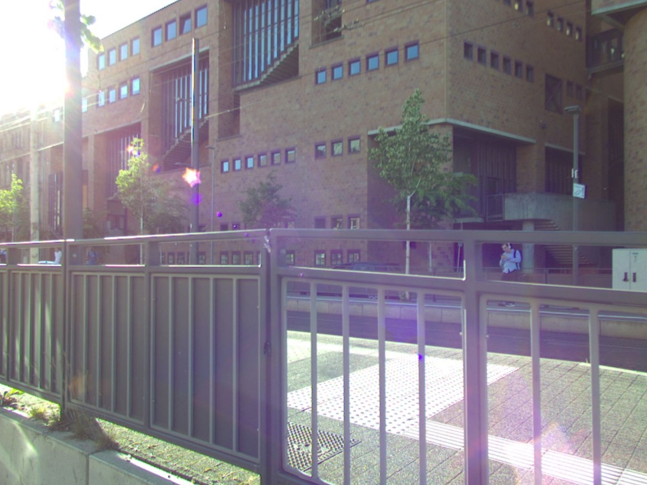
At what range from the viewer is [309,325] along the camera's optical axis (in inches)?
463

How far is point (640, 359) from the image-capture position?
804 centimetres

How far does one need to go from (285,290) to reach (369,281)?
323 cm

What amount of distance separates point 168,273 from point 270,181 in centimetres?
2970

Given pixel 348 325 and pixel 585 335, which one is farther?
pixel 348 325

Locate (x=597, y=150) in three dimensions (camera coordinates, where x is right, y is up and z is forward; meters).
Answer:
(18.84, 6.20, 39.60)

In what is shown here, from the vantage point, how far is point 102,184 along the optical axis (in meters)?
48.8

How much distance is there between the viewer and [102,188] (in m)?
48.8

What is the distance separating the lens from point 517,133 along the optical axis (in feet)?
107

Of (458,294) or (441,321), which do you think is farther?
(458,294)

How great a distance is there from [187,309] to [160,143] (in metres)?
31.7

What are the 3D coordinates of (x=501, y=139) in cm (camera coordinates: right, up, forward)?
(1023, 578, 3264)

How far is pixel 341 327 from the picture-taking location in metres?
11.4

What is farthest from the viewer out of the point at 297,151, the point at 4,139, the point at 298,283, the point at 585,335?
the point at 4,139

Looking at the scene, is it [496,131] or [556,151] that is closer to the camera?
[496,131]

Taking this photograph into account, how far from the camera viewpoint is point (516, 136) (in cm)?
3245

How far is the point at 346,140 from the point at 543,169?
12.3 meters

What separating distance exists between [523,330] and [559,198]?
23.0m

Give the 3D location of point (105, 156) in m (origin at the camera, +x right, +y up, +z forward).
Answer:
(-20.46, 7.83, 49.15)

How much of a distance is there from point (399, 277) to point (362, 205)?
603 inches

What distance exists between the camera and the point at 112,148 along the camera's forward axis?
4894 centimetres

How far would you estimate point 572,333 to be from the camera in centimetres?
1043

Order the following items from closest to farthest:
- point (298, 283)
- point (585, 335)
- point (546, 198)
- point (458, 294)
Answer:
point (585, 335), point (458, 294), point (298, 283), point (546, 198)
